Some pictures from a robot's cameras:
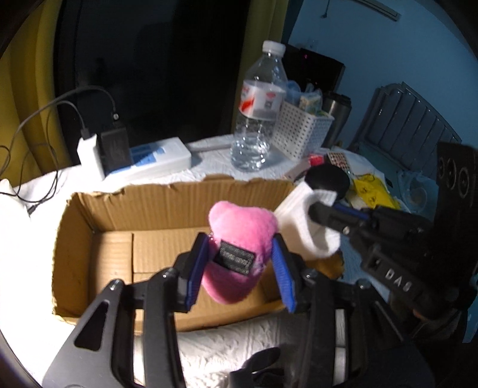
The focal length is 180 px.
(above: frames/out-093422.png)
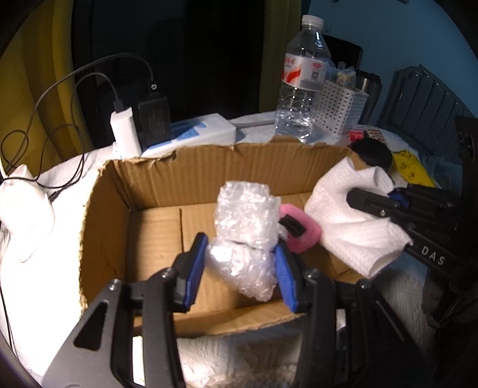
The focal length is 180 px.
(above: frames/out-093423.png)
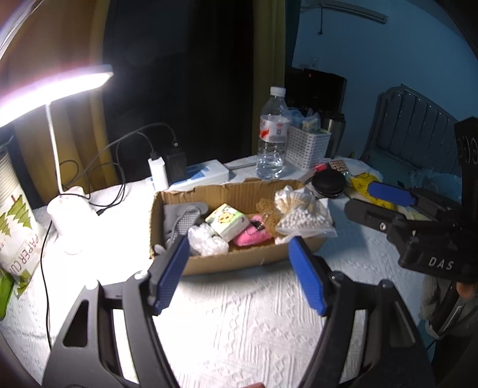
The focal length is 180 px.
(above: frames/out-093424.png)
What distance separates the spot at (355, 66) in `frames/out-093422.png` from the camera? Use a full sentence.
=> Along the camera's viewing axis, the spot at (355, 66) in `frames/out-093422.png` is 122.4 cm out.
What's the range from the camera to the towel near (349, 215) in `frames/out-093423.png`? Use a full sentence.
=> The camera is separated from the towel near (349, 215) in `frames/out-093423.png` by 13.9 cm.
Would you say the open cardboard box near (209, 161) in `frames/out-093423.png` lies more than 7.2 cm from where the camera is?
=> Yes
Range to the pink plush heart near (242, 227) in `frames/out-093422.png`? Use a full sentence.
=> The pink plush heart near (242, 227) in `frames/out-093422.png` has a depth from the camera of 11.5 cm.
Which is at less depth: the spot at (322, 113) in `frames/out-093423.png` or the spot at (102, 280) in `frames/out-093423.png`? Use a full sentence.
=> Depth-wise, of the spot at (322, 113) in `frames/out-093423.png` and the spot at (102, 280) in `frames/out-093423.png`, the nearer is the spot at (102, 280) in `frames/out-093423.png`.
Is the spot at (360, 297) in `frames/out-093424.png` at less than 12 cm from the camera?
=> Yes
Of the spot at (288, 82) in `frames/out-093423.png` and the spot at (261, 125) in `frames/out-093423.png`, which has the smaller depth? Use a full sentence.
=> Looking at the spot at (288, 82) in `frames/out-093423.png` and the spot at (261, 125) in `frames/out-093423.png`, what sits nearer the lens is the spot at (288, 82) in `frames/out-093423.png`.
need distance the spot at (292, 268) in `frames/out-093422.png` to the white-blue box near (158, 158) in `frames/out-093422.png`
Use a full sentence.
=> The distance from the spot at (292, 268) in `frames/out-093422.png` to the white-blue box near (158, 158) in `frames/out-093422.png` is 25.7 cm.
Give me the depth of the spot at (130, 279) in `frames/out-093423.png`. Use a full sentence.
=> The spot at (130, 279) in `frames/out-093423.png` has a depth from the camera of 12.6 cm.
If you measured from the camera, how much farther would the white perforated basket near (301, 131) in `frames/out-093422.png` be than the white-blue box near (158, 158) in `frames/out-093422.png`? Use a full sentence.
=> Relative to the white-blue box near (158, 158) in `frames/out-093422.png`, the white perforated basket near (301, 131) in `frames/out-093422.png` is further back by 7.4 cm.
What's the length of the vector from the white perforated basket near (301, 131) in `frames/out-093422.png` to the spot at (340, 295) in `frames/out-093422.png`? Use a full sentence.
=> The distance separating the white perforated basket near (301, 131) in `frames/out-093422.png` and the spot at (340, 295) in `frames/out-093422.png` is roughly 33.8 cm.
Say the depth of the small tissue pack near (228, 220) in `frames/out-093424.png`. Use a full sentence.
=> The estimated depth of the small tissue pack near (228, 220) in `frames/out-093424.png` from the camera is 26.3 cm.
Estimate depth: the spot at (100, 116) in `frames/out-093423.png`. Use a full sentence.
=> The z-distance from the camera to the spot at (100, 116) in `frames/out-093423.png` is 43.7 cm.
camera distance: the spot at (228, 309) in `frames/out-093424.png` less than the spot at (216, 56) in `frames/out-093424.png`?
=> Yes
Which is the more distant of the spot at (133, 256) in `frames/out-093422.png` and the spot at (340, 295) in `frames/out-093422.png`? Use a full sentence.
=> In terms of distance to the camera, between the spot at (133, 256) in `frames/out-093422.png` and the spot at (340, 295) in `frames/out-093422.png` the larger belongs to the spot at (133, 256) in `frames/out-093422.png`.
